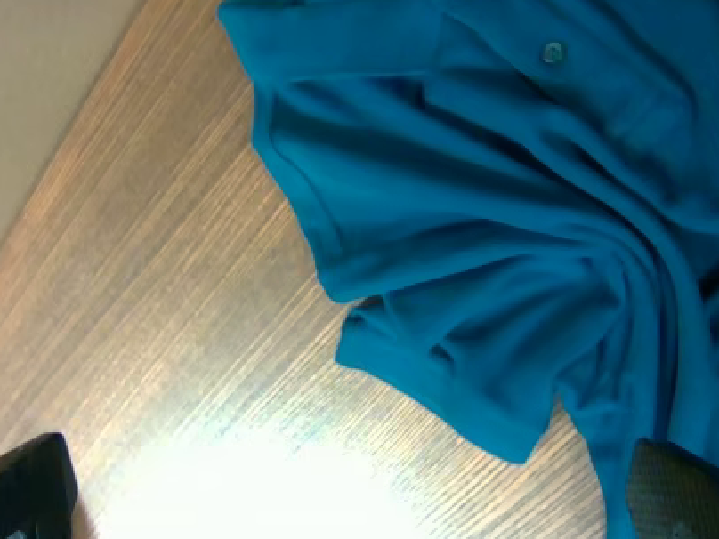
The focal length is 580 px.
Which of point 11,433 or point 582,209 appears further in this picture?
point 11,433

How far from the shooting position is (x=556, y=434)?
0.300m

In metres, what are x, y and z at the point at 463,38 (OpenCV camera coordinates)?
(0.056, -0.125, 0.306)

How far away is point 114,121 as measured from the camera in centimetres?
40.7

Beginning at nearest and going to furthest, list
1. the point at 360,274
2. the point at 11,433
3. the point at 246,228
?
the point at 360,274
the point at 246,228
the point at 11,433

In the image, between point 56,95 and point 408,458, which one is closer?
point 408,458

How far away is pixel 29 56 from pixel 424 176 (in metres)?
0.270

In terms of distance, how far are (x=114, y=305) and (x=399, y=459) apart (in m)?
0.227

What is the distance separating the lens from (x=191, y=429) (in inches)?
15.27

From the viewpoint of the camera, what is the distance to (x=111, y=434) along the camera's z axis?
1.363ft

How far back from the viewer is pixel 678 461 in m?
0.082

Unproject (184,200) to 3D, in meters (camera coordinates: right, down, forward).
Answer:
(-0.117, -0.047, 0.385)

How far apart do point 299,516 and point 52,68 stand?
0.336m

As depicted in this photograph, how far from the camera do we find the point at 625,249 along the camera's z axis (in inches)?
10.52

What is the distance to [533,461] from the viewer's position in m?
0.304

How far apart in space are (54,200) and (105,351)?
0.121 metres

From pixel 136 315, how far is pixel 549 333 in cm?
27.6

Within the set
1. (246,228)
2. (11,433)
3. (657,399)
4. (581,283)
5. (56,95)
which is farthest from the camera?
(11,433)

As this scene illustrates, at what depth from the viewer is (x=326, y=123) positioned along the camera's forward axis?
13.06 inches

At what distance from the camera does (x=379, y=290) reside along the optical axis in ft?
1.029

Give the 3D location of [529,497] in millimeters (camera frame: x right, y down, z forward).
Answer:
(90, 120, 306)

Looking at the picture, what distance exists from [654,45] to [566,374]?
0.163 meters

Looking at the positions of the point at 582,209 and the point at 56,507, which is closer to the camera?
the point at 56,507
